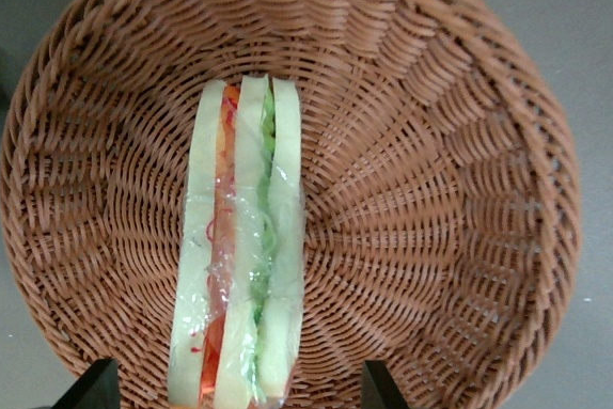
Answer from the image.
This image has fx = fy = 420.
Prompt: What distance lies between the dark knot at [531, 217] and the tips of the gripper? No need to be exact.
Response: I can't see the dark knot here.

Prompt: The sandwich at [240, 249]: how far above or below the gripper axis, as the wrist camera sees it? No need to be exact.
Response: A correction of 2 in up.

